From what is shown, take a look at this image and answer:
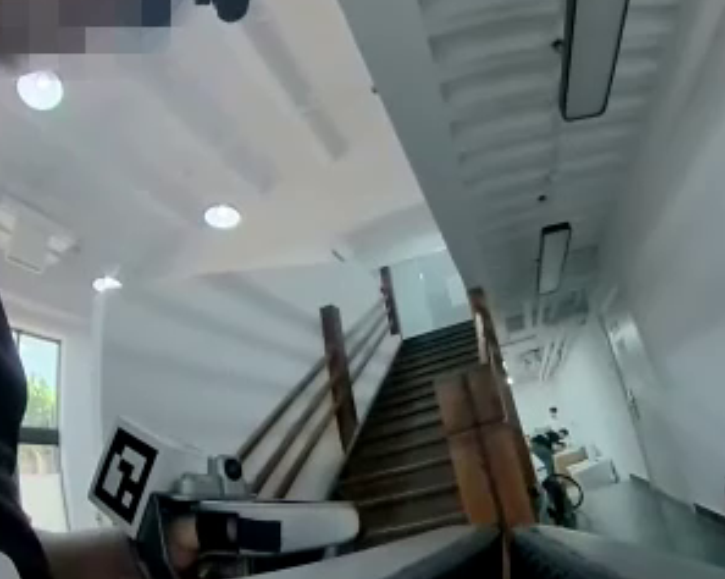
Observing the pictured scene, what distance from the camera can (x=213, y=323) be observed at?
8.000 feet

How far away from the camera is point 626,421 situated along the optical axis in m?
3.04

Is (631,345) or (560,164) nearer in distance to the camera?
(560,164)

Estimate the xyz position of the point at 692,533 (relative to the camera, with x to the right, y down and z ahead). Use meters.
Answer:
(2.130, 1.696, 1.461)

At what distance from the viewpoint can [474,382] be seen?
866mm

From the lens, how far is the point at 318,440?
2.61 meters

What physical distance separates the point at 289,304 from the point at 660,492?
3.95m

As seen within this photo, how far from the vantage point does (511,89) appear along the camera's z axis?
61.96 inches

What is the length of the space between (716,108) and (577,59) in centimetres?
67.0

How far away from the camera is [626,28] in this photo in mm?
1193

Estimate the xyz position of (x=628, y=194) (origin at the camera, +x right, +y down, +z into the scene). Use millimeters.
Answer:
(1746, -741, 2069)

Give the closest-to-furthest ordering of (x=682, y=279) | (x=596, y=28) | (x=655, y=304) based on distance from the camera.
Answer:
(x=596, y=28), (x=682, y=279), (x=655, y=304)

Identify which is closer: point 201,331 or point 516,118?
point 516,118

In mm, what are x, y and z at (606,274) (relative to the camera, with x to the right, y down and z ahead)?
(2201, -205, 2892)

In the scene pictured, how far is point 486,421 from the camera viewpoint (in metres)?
0.82

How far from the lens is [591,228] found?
267.3 cm

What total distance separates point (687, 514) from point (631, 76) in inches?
123.54

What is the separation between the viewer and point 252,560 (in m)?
0.21

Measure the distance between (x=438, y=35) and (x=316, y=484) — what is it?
258.9 centimetres

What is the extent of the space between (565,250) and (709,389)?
1377 mm

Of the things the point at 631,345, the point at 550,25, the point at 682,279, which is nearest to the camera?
the point at 550,25

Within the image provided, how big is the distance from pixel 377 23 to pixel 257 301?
7.255 feet

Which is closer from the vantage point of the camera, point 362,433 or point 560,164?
point 560,164
